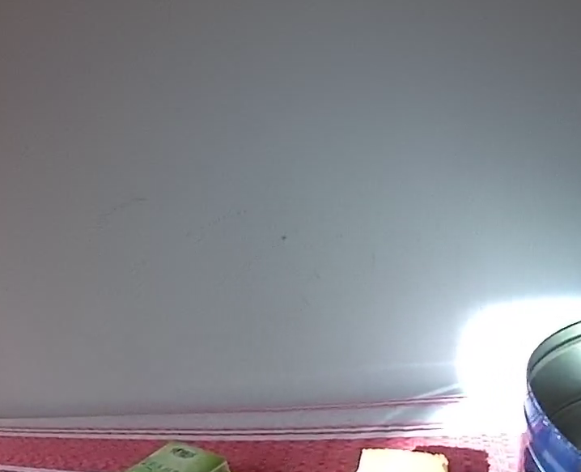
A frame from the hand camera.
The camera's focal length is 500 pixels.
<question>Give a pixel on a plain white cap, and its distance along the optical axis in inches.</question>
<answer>not in this picture</answer>
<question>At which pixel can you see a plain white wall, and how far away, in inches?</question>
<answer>(292, 125), 14.7 inches</answer>
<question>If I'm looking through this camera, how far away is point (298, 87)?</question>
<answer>approx. 14.5 inches</answer>
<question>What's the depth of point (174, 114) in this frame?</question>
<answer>approx. 15.4 inches</answer>
